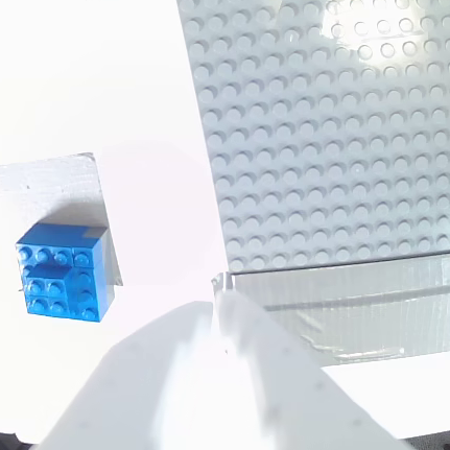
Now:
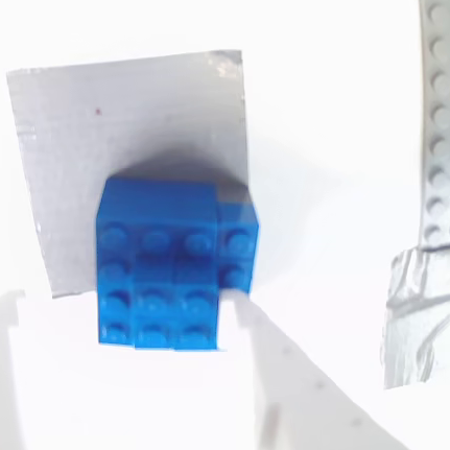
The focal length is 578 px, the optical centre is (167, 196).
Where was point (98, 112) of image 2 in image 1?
[28, 187]
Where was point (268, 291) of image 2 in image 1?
[133, 293]
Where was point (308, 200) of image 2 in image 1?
[145, 238]
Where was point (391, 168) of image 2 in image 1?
[194, 218]
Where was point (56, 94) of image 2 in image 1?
[7, 177]
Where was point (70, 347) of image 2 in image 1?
[29, 321]
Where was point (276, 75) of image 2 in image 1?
[114, 166]
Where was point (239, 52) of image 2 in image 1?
[92, 153]
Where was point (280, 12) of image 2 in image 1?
[111, 129]
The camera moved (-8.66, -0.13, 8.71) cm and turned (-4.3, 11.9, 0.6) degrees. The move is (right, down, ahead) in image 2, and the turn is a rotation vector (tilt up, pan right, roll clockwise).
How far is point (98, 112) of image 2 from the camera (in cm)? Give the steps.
Match in image 1: (28, 187)
Lens distortion: too large to triangulate
Depth by eye ≈ 12.1 cm
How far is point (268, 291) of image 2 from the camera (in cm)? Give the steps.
Match in image 1: (133, 293)
Lens distortion: small
Without the rotation = (133, 293) rotated by (4.3, -11.9, -0.6) degrees = (11, 252)
Disparity in x = 11 − 268 = -257 px
Pixels from centre = 11 − 167 = -156 px
Depth = (focal length × move right − pixels from centre × move ahead) / disparity = (578 × (-8.66) − (-156) × 8.71) / (-257) = (-5005.48 − (-1358.76)) / (-257) = -3646.72 / (-257) = 14.2 cm
